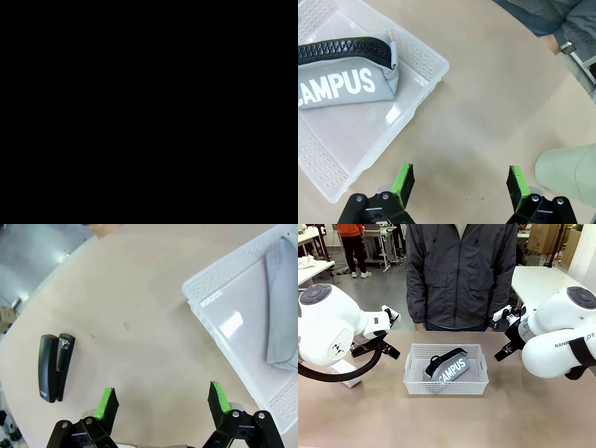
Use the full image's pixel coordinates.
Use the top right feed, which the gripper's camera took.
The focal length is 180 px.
Which sits closer to the camera, the spot at (320,126) or the spot at (564,152), in this frame?
=> spot at (564,152)
Give me the range from the camera to the spot at (404,188). Give it in centimetres. Roughly is fine. Digits only.
=> 11
Estimate the true distance between the spot at (404,188) and the spot at (320,126). Give it in centimetres. Roughly is fine. Digits only.
=> 23
Depth of the spot at (526,76) from the viewer? Give it in centimetres. Roughly is fine. Digits only.
=> 26
How far apart, point to point, are the spot at (385,171) and the spot at (526,76)? Give it in centimetres. Roughly is fine. Digits only.
=> 26
is the camera less than 30 cm away from the spot at (425,218)
=> yes
